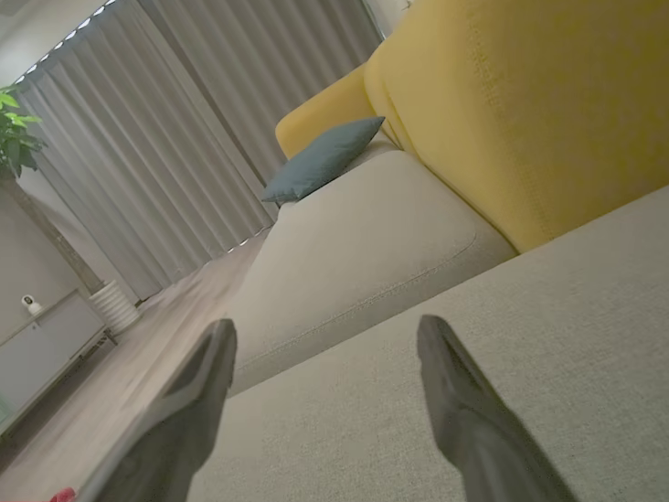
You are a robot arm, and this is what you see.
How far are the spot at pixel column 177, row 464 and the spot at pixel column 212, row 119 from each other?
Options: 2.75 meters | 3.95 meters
3.95 meters

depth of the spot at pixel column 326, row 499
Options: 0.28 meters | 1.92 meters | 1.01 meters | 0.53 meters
0.28 meters

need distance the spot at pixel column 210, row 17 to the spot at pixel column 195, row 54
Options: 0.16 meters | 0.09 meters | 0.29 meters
0.29 meters

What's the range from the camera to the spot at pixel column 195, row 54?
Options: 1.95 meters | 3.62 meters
3.62 meters

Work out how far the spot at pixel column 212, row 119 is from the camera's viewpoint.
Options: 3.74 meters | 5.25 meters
3.74 meters

